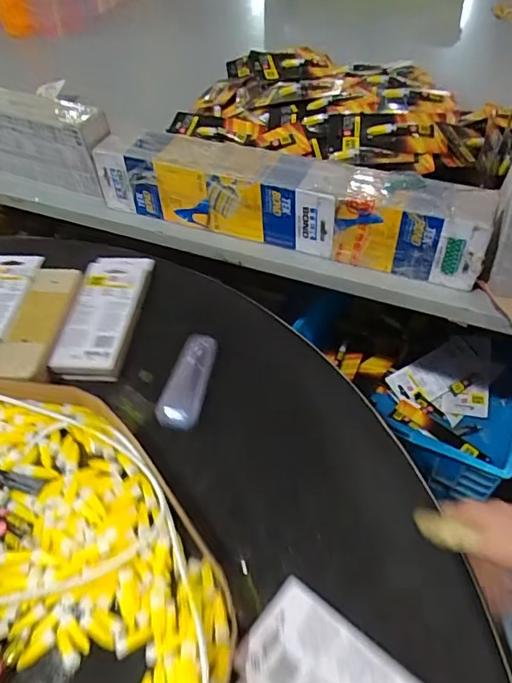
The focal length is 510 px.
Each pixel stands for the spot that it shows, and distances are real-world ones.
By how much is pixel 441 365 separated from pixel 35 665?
72.9 cm

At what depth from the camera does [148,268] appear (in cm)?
64.6

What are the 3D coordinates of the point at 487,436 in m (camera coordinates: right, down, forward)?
(0.366, 0.150, 0.806)

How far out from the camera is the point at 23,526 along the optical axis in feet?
1.444

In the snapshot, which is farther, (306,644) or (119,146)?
(119,146)

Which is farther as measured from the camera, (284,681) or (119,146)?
(119,146)

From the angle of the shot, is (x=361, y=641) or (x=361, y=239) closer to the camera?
(x=361, y=641)

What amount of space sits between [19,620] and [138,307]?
334 mm

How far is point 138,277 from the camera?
2.076 feet

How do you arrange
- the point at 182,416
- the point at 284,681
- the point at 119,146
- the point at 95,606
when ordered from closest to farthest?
1. the point at 284,681
2. the point at 95,606
3. the point at 182,416
4. the point at 119,146

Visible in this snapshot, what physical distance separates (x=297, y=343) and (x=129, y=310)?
0.198 m

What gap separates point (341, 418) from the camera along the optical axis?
20.19 inches

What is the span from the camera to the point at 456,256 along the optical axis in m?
0.574

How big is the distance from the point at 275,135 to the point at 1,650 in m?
0.708

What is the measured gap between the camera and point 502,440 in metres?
0.793

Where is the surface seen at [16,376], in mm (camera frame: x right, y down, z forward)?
(-244, 36, 519)

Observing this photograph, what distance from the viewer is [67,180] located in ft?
2.567

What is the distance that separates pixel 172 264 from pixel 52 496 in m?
0.346

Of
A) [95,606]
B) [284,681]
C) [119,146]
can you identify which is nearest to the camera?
[284,681]

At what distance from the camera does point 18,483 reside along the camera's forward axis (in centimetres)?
46.7

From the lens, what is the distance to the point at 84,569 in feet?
1.340

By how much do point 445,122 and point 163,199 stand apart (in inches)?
16.21

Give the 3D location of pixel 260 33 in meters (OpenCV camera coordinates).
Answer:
(0.018, -1.196, 1.984)
